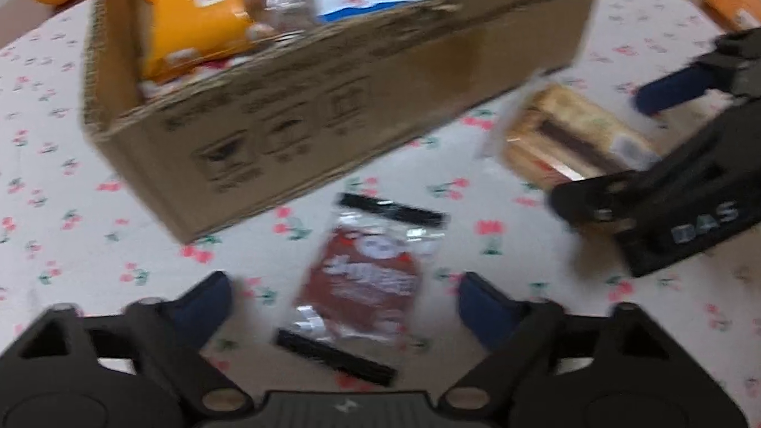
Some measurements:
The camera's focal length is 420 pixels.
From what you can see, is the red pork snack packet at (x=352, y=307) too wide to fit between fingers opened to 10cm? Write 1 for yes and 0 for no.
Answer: 0
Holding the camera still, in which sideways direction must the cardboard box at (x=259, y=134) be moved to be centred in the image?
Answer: right
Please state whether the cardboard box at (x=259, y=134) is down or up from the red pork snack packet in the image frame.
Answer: up
